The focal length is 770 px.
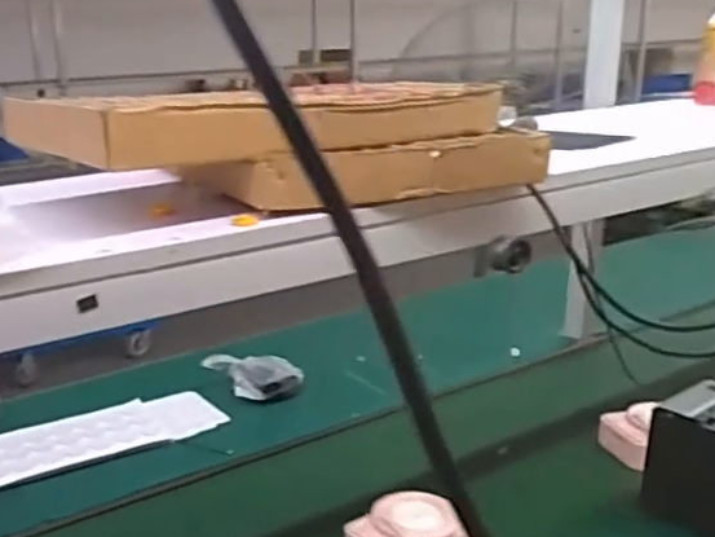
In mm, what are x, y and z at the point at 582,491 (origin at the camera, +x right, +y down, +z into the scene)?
(314, 322, 1194)

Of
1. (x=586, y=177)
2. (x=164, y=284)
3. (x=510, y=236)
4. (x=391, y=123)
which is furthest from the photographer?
(x=586, y=177)

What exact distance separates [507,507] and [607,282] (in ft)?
2.211

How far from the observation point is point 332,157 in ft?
2.097

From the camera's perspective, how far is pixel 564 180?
1036 mm

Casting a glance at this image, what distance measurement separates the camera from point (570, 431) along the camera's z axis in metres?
1.251

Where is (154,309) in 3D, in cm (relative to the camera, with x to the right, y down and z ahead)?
(-15.7, 3.2, 57.9)

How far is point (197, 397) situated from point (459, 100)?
76.6 cm

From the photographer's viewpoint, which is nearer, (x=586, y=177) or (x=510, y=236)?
(x=510, y=236)

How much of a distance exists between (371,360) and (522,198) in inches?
30.12

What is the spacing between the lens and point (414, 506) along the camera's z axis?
96.8 centimetres

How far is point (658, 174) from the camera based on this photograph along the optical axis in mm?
1059

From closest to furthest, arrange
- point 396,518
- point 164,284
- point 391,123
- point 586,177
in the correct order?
point 164,284
point 391,123
point 396,518
point 586,177

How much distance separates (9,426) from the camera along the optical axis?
1178 millimetres

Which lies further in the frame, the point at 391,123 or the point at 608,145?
the point at 608,145

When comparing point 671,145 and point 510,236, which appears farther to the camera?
point 671,145

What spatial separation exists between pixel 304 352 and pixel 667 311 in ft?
2.461

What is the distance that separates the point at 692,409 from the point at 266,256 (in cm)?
64.6

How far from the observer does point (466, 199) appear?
2.386 feet

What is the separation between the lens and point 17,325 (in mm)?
498

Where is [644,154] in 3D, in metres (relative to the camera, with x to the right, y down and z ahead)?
(0.340, -0.138, 1.027)

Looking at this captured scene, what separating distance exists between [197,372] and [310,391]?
20.5cm

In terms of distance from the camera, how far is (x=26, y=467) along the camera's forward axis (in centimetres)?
106.2
